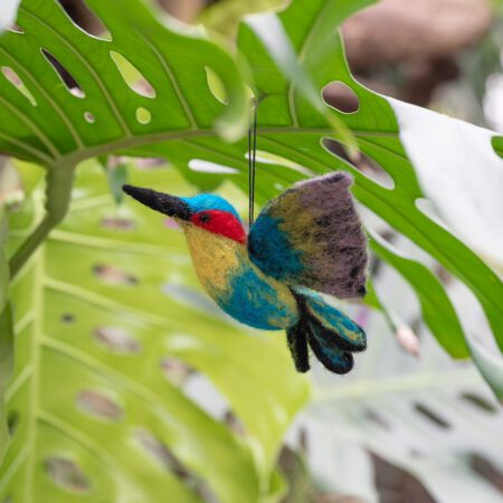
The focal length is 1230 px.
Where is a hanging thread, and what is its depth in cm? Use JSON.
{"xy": [252, 159], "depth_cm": 57.0}
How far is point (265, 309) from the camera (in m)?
0.483
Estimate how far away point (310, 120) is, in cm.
53.3
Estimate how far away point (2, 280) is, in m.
0.544
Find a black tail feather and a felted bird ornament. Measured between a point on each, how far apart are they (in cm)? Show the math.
Black tail feather: at (316, 343), depth: about 49.7 cm
Felted bird ornament: at (282, 262), depth: about 47.7 cm
Offset in the image plane: about 3.6 cm
Depth offset = 49.7 - 47.7 = 2.0 cm
Distance = sqrt(offset in the image plane^2 + depth offset^2) = sqrt(3.6^2 + 2.0^2) = 4.1 cm
